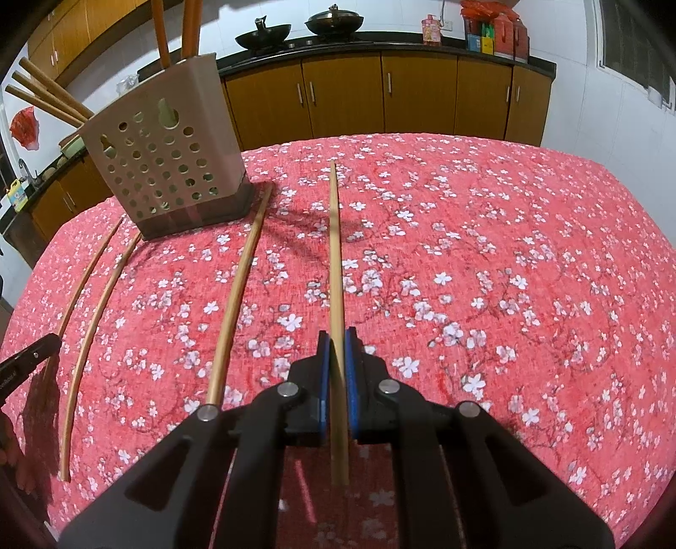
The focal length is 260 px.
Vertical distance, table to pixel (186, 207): 2.3cm
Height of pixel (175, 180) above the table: 5.1cm
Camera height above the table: 12.3cm
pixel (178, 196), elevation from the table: 3.6cm
